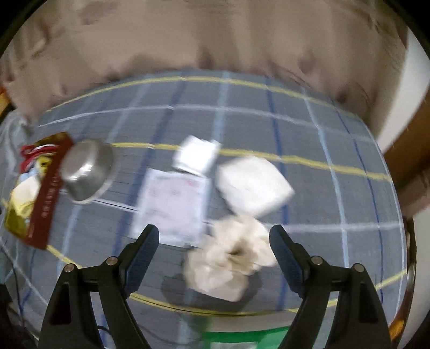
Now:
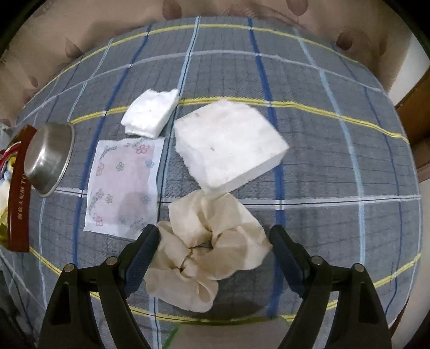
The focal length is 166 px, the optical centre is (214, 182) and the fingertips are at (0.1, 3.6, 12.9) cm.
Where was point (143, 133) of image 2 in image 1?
[192, 171]
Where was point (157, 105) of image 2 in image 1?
[203, 152]
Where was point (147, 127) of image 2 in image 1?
[196, 167]
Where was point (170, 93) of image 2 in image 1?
[212, 144]
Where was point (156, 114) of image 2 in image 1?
[203, 159]
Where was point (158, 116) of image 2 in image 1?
[205, 161]
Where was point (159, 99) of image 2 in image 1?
[205, 148]
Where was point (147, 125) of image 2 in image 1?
[196, 166]
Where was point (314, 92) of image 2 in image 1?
[313, 148]
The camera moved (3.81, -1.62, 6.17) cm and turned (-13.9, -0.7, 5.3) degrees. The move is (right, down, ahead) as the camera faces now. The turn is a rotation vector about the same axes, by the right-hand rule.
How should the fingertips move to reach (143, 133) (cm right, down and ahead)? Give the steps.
Match in image 1: (192, 171)
Lens distortion: too large to triangulate
Depth by eye ≈ 14.2 cm
Right of the camera ≈ -6.7 cm
Down from the camera ≈ -4.6 cm
From the fingertips = (right, down, depth) − fingertips = (-6.7, -4.6, 14.2) − (0.1, 3.6, 12.9) = (-6.8, -8.2, 1.3) cm
Would closing now pinch that exact spot? no
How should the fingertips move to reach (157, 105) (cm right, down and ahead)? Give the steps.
Match in image 1: (203, 152)
Lens distortion: too large to triangulate
Depth by eye ≈ 14.3 cm
Right of the camera ≈ -5.6 cm
Down from the camera ≈ -7.6 cm
From the fingertips = (right, down, depth) − fingertips = (-5.6, -7.6, 14.3) − (0.1, 3.6, 12.9) = (-5.7, -11.2, 1.4) cm
Would closing now pinch that exact spot? no
